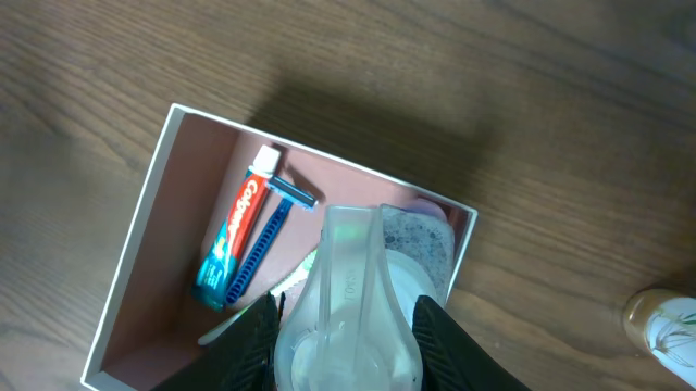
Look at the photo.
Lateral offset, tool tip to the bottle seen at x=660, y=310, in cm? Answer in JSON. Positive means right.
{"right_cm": 20.4}
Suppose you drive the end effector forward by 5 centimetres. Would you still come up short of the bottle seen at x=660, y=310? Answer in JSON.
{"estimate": true}
